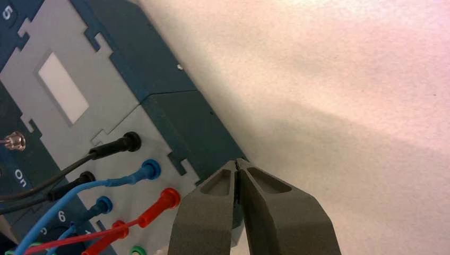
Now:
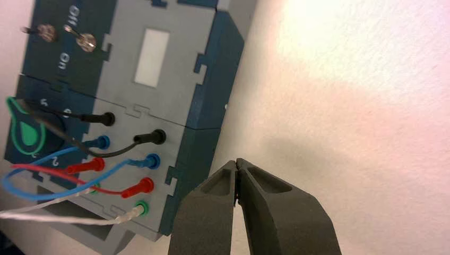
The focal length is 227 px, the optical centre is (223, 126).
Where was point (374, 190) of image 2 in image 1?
[350, 158]
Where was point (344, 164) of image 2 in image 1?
[313, 131]
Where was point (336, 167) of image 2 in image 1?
[305, 135]
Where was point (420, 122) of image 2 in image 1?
[403, 71]
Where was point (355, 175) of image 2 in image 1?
[327, 143]
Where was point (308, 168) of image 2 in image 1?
[273, 140]
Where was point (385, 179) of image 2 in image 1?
[362, 144]
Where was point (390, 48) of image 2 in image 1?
out of view
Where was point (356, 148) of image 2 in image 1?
[326, 111]
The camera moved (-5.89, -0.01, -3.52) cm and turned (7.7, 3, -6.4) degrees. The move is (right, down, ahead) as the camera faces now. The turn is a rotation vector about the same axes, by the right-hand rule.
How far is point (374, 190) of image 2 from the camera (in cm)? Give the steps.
In image 1: (350, 158)
Lens distortion: small
With the camera's turn undone = (350, 158) rotated by (-7.7, -3, 6.4) degrees = (333, 202)
Disparity in x = 333 - 374 = -41 px
Pixels from centre = 333 - 223 = 110 px
Depth = (focal length · move right - pixels from centre · move ahead) / disparity = (227 · (-5.89) - 110 · (-3.52)) / (-41) = (-1337.03 - (-387.2)) / (-41) = -949.83 / (-41) = 23.2 cm
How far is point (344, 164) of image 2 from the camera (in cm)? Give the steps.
In image 1: (313, 131)
Lens distortion: small
With the camera's turn undone = (313, 131) rotated by (-7.7, -3, 6.4) degrees = (298, 171)
Disparity in x = 298 - 344 = -46 px
Pixels from centre = 298 - 223 = 75 px
Depth = (focal length · move right - pixels from centre · move ahead) / disparity = (227 · (-5.89) - 75 · (-3.52)) / (-46) = (-1337.03 - (-264)) / (-46) = -1073.03 / (-46) = 23.3 cm
